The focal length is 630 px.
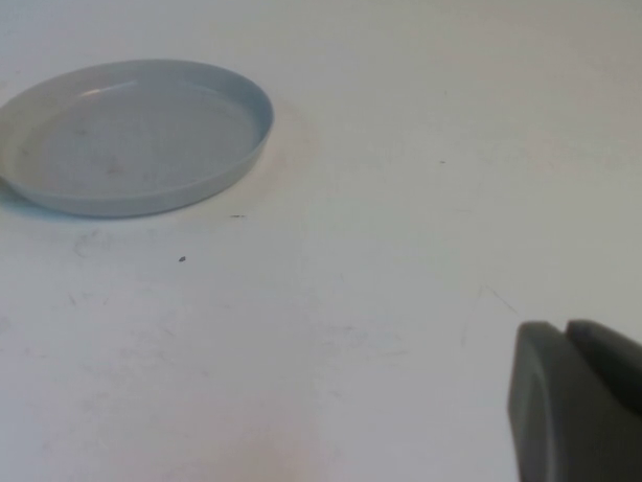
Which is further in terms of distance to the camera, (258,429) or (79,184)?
(79,184)

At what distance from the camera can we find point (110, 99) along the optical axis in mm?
481

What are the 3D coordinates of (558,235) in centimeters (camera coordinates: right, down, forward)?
(13.7, -0.3, 36.7)

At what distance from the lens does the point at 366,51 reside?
0.564 metres

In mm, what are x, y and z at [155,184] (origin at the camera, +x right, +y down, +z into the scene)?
(-104, -36, 402)

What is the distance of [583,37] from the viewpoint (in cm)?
58.4

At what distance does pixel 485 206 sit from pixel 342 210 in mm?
88

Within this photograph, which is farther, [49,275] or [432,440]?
[49,275]

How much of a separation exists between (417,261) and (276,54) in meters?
0.288

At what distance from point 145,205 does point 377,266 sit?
14.3 cm

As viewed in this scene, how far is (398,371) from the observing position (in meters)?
0.294

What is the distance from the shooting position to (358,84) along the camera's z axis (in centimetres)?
51.6

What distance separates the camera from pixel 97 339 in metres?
0.311

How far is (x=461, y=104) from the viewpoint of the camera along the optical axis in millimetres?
490

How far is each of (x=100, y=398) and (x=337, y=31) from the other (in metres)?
0.427

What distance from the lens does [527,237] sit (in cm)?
36.6

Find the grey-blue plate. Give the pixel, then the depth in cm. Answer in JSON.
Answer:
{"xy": [128, 145], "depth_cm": 43.5}

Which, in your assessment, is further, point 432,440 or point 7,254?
point 7,254
